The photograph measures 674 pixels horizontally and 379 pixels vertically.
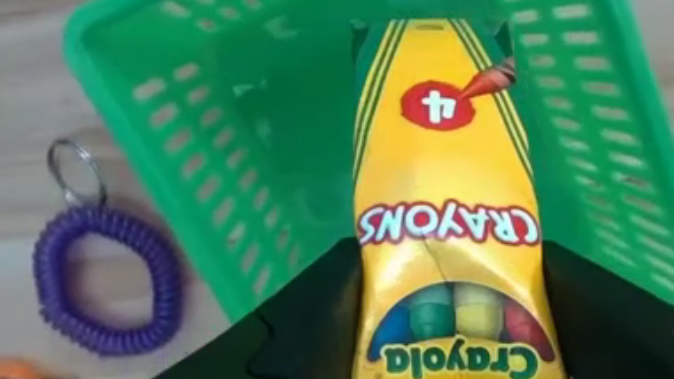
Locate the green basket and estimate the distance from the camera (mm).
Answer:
(183, 110), 156 mm

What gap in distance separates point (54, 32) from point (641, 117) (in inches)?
6.65

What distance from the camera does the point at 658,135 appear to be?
12.9 cm

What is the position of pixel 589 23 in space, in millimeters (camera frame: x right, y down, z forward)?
(60, -39, 130)

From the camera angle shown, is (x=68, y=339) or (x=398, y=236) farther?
(x=68, y=339)

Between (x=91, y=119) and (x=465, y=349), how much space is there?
0.489ft

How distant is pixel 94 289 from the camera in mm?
205

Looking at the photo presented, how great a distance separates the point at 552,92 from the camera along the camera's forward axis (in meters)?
0.163

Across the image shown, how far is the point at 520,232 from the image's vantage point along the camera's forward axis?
9.4cm

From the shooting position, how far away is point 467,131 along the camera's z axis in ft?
0.342

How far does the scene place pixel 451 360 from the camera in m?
0.084

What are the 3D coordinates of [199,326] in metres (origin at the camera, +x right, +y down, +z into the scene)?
(-0.048, 0.048, 0.210)

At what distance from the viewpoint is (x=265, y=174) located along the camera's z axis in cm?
18.4

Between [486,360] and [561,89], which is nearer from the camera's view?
[486,360]

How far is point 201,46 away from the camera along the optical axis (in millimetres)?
168

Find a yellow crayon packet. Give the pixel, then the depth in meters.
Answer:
(444, 261), 0.091 meters

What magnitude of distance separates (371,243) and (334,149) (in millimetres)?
90

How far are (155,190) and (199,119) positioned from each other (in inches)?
1.40

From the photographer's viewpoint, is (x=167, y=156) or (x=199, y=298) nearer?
(x=167, y=156)
